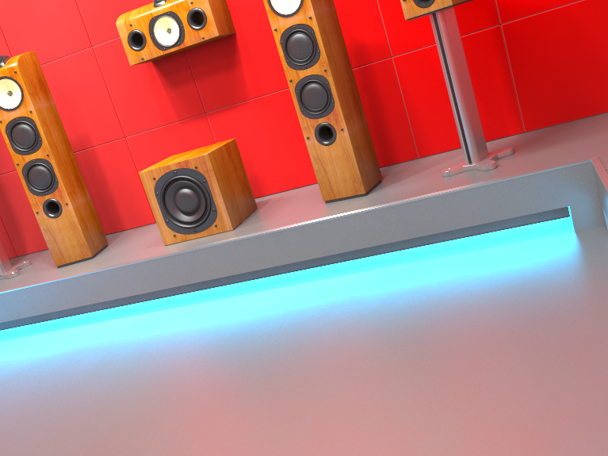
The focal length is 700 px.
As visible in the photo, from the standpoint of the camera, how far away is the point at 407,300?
7.94 ft

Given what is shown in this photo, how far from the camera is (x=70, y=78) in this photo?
3786mm

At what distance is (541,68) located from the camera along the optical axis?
3.18 metres

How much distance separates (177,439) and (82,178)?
6.61 feet

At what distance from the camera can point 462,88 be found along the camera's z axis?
2.81 m

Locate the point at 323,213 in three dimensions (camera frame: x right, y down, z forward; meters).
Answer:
(0.08, -0.06, 2.92)

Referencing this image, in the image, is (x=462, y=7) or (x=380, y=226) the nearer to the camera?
(x=380, y=226)

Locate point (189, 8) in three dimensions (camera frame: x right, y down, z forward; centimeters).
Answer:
(-53, -102, 326)

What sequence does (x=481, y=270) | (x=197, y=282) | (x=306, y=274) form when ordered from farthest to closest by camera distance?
(x=197, y=282) → (x=306, y=274) → (x=481, y=270)

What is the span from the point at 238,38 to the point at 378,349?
6.45ft

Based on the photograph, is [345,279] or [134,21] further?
[134,21]

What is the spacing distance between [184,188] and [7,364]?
43.4 inches

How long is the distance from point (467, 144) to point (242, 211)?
1055mm

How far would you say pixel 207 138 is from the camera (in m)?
3.69

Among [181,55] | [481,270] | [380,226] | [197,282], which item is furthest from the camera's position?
[181,55]

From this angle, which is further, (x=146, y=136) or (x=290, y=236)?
(x=146, y=136)

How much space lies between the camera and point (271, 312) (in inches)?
106

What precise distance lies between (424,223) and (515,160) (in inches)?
18.1

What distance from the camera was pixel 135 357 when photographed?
267cm

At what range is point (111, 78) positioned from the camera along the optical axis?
3.72 meters

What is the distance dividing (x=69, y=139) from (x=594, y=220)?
2.75m

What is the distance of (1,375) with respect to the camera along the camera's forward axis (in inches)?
116

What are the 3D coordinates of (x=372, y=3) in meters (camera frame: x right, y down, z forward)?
(0.32, -1.04, 3.27)
